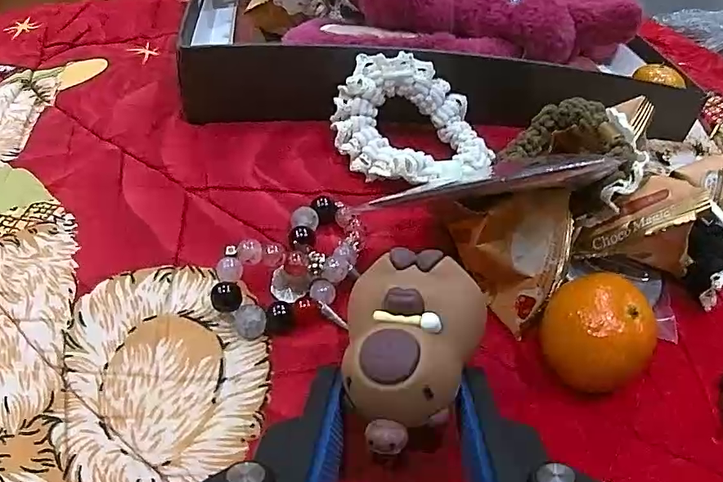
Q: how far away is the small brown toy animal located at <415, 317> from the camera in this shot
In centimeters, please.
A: 11.3 centimeters
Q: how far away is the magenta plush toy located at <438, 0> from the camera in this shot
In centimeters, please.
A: 23.8 centimeters
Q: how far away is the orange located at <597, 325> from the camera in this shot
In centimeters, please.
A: 13.9 centimeters
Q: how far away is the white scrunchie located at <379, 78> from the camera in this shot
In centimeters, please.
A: 20.8 centimeters
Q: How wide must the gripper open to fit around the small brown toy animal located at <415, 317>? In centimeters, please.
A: 2.7 centimeters
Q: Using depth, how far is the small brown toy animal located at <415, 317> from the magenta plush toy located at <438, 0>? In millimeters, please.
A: 191 millimeters
